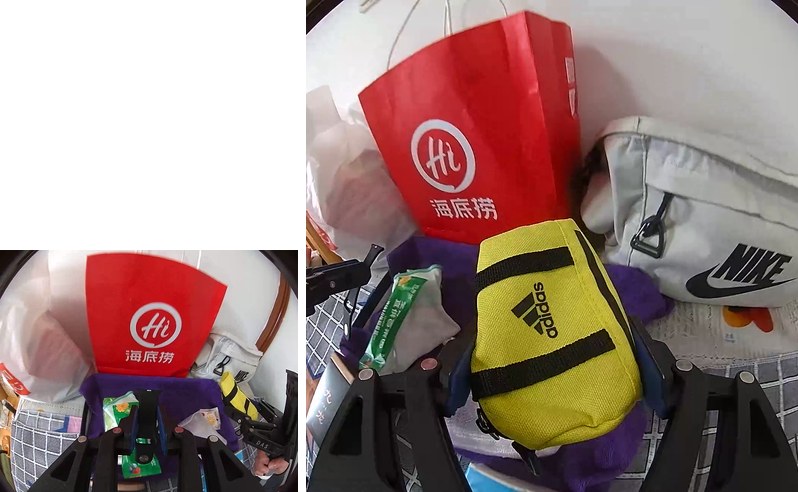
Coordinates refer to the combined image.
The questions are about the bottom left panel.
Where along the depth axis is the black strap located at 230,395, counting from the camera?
14.3 centimetres
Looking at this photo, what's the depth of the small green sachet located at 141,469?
12.6 centimetres
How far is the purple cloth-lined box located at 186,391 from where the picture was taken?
28.6 centimetres
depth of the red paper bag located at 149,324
16.7 centimetres
